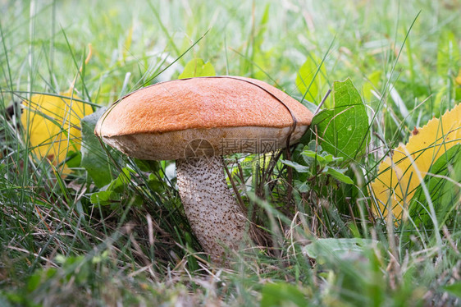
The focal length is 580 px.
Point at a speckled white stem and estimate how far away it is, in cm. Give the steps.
Pixel: (210, 205)
Opposite edges: (193, 158), (225, 262)
Span in the image = √((225 − 193)² + (262 − 158)²) = 109 px
True span ≈ 6.4 cm
Distance from the camera = focal length × true span / span in the image = 580 × 6.4 / 109 = 34.1 cm
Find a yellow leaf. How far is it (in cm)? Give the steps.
Pixel: (54, 125)
Opposite edges: (52, 162), (56, 95)
Span in the image = √((56 − 52)² + (162 − 95)²) = 67 px
True span ≈ 4.7 cm
Distance from the camera = focal length × true span / span in the image = 580 × 4.7 / 67 = 40.7 cm
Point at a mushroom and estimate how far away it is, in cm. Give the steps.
Pixel: (205, 142)
Opposite edges: (102, 116), (295, 142)
Span in the image = √((295 − 102)² + (142 − 116)²) = 195 px
True span ≈ 10.4 cm
Distance from the camera = focal length × true span / span in the image = 580 × 10.4 / 195 = 30.9 cm
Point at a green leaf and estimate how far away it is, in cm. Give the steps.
Pixel: (344, 122)
Opposite edges: (343, 157), (346, 79)
Span in the image = √((346 − 343)² + (157 − 79)²) = 78 px
True span ≈ 4.6 cm
Distance from the camera = focal length × true span / span in the image = 580 × 4.6 / 78 = 34.2 cm
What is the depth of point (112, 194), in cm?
35.2
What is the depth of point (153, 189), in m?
0.36
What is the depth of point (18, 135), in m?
0.39
